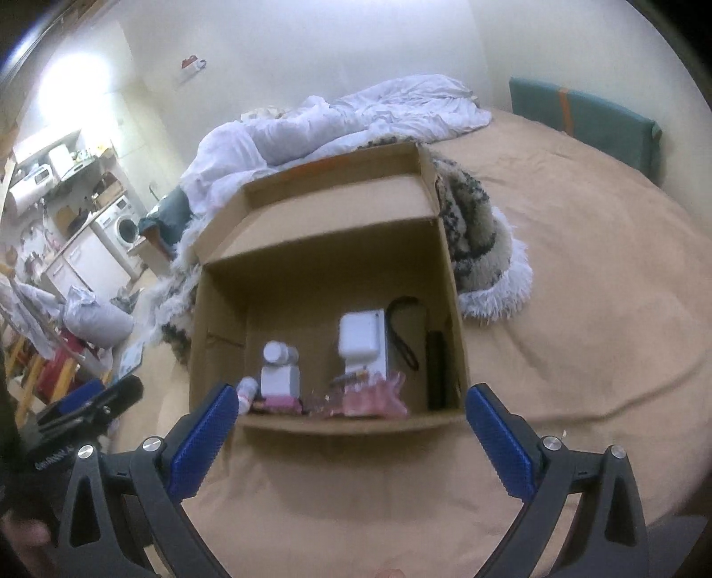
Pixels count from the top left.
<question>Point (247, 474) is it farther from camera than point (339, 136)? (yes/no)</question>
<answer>no</answer>
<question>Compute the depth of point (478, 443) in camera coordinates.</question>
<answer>It's 22 cm away.</answer>
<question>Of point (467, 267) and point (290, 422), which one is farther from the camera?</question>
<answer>The farther one is point (467, 267).</answer>
